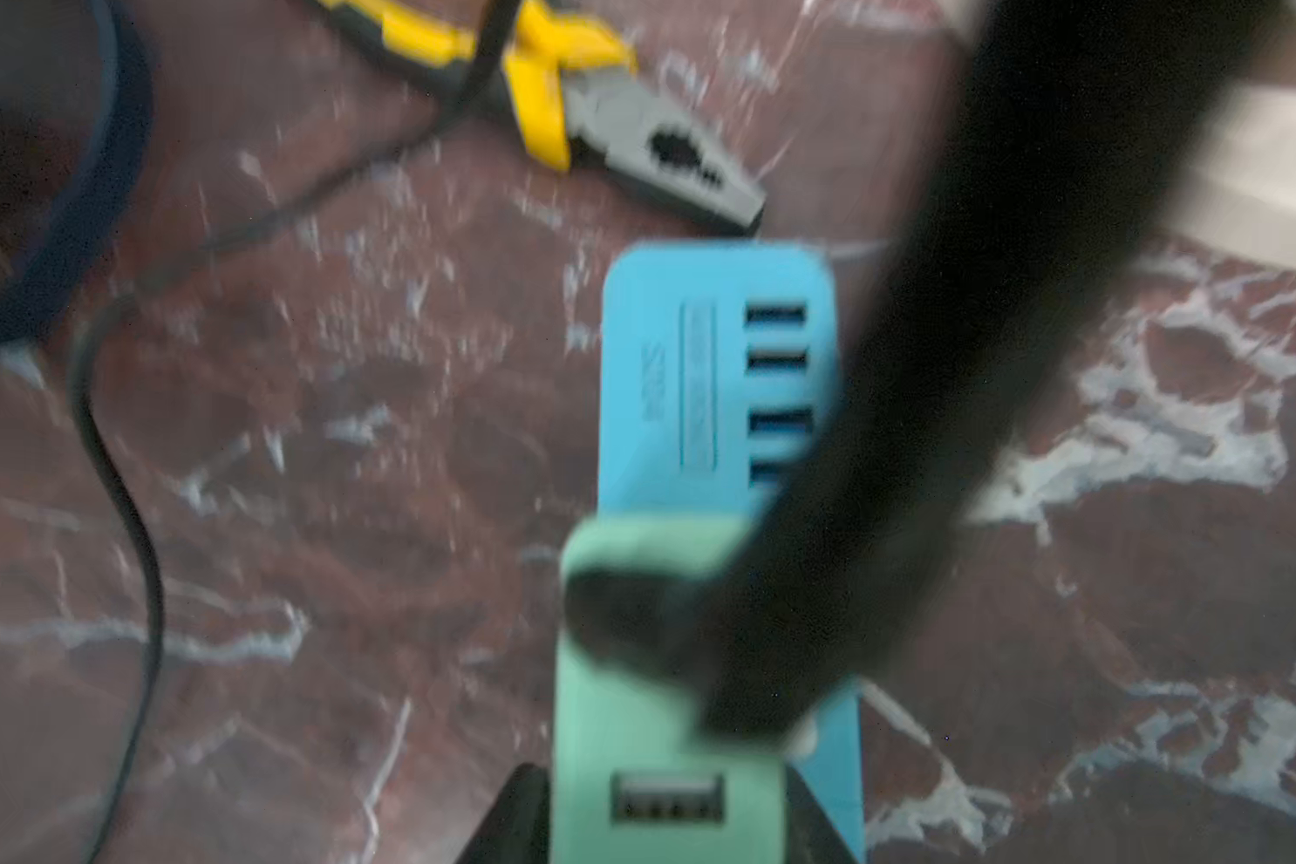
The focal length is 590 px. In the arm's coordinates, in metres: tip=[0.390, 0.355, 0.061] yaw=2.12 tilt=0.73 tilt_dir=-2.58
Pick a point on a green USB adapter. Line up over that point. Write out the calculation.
Green USB adapter: pixel (663, 815)
Where the gripper would land: (654, 794)
Error right in the picture ≈ 0.001 m
Error up in the picture ≈ 0.005 m, after correcting for the viewing angle (in raw pixels, the point is below the landing spot)
Picture right, in the arm's axes = (cos(yaw), sin(yaw)) = (cos(2.12), sin(2.12)) = (-0.522, 0.853)
Picture up, in the arm's axes = (-sin(yaw), cos(yaw)) = (-0.853, -0.522)
Move = error right × picture right + error up × picture up = 0.001 × (-0.522, 0.853) + 0.005 × (-0.853, -0.522) = (-0.005, -0.002) m
Goal = tip + move = (0.390, 0.355) + (-0.005, -0.002) = (0.385, 0.353) m
Distance to move = √((-0.005)² + (-0.002)²) = 0.005 m
Lined up to begin with (within 0.02 m)? 0.005 < 0.02, so yes
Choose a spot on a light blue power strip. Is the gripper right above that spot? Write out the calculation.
Light blue power strip: pixel (699, 380)
Where the gripper would land: (654, 794)
Error right in the picture ≈ 0.009 m
Error up in the picture ≈ 0.071 m
Picture right, in the arm's axes = (cos(yaw), sin(yaw)) = (cos(2.12), sin(2.12)) = (-0.522, 0.853)
Picture up, in the arm's axes = (-sin(yaw), cos(yaw)) = (-0.853, -0.522)
Move = error right × picture right + error up × picture up = 0.009 × (-0.522, 0.853) + 0.071 × (-0.853, -0.522) = (-0.065, -0.029) m
Goal = tip + move = (0.390, 0.355) + (-0.065, -0.029) = (0.325, 0.326) m
Distance to move = √((-0.065)² + (-0.029)²) = 0.071 m
Lined up (within 0.02 m)? 0.071 ≥ 0.02, so no
